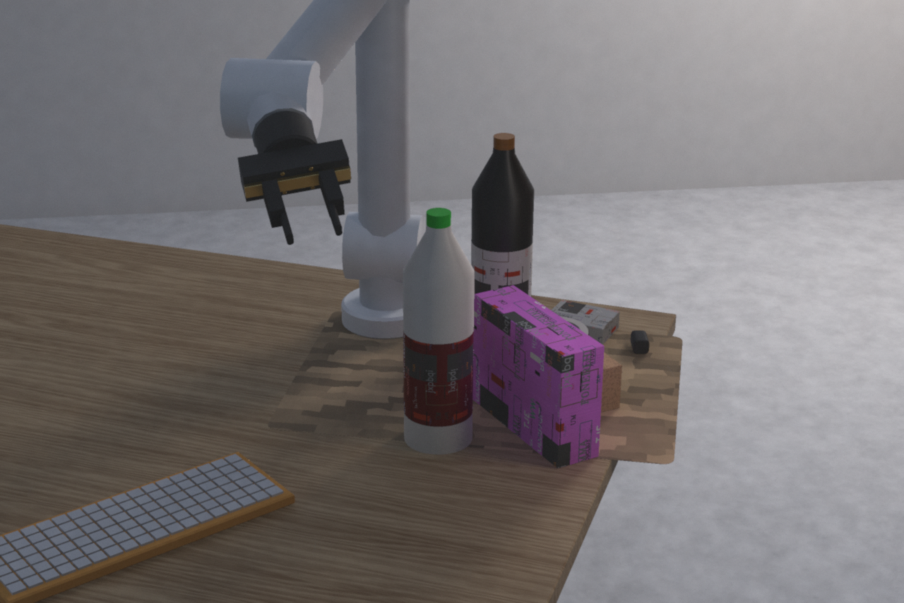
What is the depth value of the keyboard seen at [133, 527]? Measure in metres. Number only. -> 1.73
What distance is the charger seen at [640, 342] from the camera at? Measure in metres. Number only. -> 2.17
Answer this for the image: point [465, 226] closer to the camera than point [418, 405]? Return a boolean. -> False
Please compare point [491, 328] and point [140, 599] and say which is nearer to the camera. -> point [140, 599]
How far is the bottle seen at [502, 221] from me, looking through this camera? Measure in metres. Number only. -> 2.10
